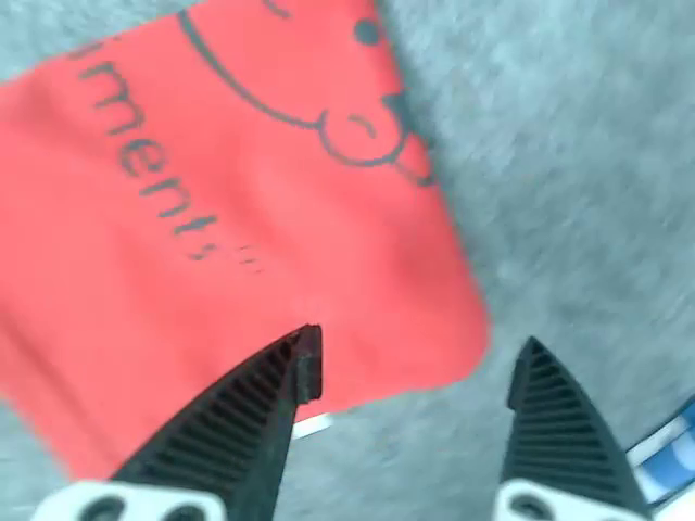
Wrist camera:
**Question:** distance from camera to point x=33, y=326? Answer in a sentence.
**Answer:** The distance from the camera to point x=33, y=326 is 19.1 centimeters.

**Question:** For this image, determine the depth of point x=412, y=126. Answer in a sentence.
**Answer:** The camera is separated from point x=412, y=126 by 17.9 centimeters.

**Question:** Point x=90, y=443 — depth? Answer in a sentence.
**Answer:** The z-distance from the camera to point x=90, y=443 is 20.9 centimeters.

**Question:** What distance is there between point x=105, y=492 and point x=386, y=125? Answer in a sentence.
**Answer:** The real-world distance between point x=105, y=492 and point x=386, y=125 is approximately 14.3 centimeters.

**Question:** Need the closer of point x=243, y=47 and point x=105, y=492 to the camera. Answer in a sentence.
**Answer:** Checking point x=243, y=47 against point x=105, y=492, the one with less depth is point x=105, y=492.

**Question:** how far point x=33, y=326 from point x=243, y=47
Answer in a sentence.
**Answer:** The 3D distance between point x=33, y=326 and point x=243, y=47 comes to 13.4 centimeters.

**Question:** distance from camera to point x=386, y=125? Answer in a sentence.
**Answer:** From the lens, point x=386, y=125 is about 17.8 centimeters away.

